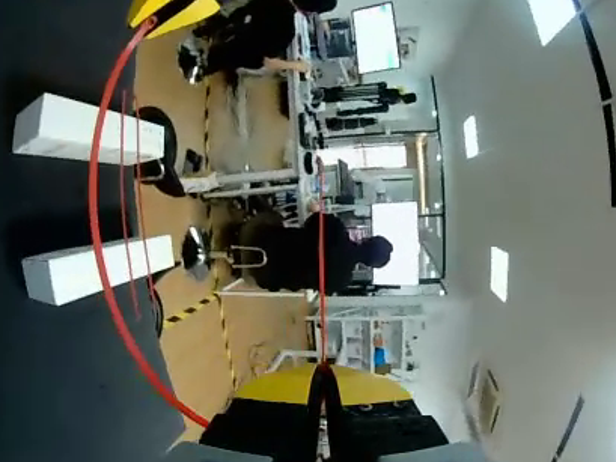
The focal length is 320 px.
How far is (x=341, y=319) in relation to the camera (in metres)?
4.66

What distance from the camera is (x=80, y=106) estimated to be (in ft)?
1.15

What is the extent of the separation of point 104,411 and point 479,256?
4614mm

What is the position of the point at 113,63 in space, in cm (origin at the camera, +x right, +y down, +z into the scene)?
(-41.2, -34.6, 50.5)

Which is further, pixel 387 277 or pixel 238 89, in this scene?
pixel 238 89

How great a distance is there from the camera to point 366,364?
4.62 m

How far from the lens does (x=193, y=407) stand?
184.3 cm

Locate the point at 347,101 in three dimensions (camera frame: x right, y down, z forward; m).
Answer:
(0.512, -1.740, 3.999)

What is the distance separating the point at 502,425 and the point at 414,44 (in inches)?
209.38

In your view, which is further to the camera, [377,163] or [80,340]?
[377,163]

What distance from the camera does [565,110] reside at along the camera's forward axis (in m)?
1.63

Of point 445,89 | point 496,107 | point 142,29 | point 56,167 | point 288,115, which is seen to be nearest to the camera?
point 142,29

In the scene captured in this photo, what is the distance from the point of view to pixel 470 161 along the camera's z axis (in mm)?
4329

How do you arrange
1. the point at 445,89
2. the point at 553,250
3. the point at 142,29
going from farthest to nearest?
1. the point at 445,89
2. the point at 553,250
3. the point at 142,29

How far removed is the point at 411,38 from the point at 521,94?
7.261ft

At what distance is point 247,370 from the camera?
2.68 meters

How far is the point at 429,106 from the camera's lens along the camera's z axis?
556.5cm

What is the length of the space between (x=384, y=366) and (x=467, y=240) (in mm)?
2436

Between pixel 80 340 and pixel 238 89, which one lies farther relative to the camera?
pixel 238 89

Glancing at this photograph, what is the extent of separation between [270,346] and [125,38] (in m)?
3.19

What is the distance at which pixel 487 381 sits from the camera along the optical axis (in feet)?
10.80

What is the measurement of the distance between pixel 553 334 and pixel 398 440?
9.231 feet

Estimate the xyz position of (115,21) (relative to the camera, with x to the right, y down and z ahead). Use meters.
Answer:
(-0.423, -0.447, 0.479)
